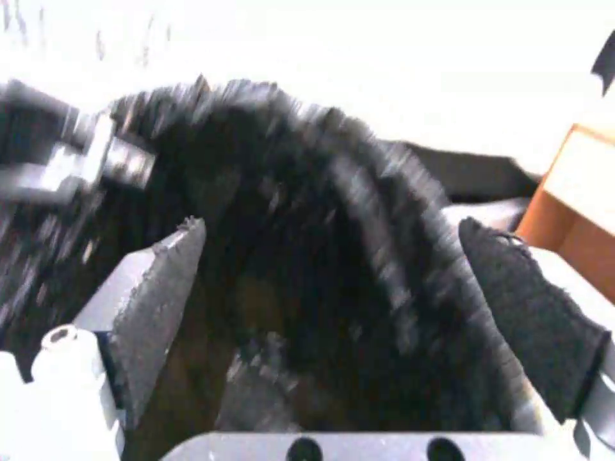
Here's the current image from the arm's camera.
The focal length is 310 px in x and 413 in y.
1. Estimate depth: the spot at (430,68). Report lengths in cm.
65.7
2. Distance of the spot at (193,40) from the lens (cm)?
45.4
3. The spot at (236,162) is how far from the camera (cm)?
23.2
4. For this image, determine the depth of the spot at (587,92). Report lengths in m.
0.994
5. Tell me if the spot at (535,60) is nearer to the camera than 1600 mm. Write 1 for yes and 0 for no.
1
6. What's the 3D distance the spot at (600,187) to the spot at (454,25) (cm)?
55.0
